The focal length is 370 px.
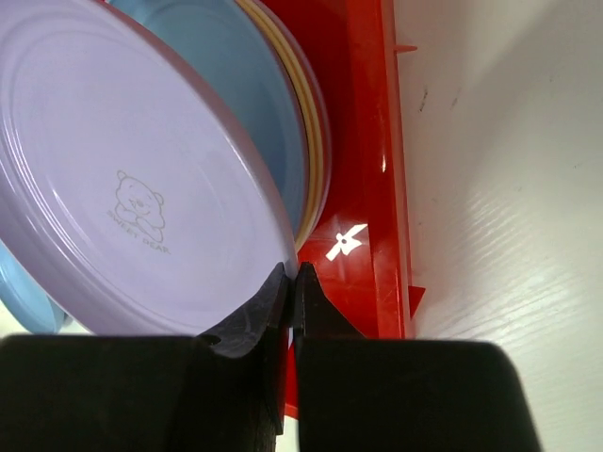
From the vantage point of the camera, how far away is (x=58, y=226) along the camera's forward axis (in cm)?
21.6

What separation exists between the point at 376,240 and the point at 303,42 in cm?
13.6

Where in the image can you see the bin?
(363, 188)

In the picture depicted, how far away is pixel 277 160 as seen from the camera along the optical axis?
0.196 m

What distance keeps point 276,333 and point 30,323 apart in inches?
29.48

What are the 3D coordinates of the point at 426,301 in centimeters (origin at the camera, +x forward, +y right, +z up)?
(25.8, 8.1, -5.5)

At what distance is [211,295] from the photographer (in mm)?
185

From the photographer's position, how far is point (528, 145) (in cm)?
19.3

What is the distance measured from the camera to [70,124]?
17.1 cm

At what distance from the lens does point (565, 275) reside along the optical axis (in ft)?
0.681

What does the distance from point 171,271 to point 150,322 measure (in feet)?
0.160

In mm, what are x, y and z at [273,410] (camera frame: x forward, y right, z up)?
(67, -7, -34)

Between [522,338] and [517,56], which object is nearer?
[517,56]

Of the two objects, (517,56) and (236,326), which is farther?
(517,56)

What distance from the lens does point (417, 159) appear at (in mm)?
224

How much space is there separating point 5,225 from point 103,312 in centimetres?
7.5

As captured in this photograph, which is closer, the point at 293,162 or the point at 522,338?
the point at 293,162

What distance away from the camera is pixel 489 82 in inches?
7.52
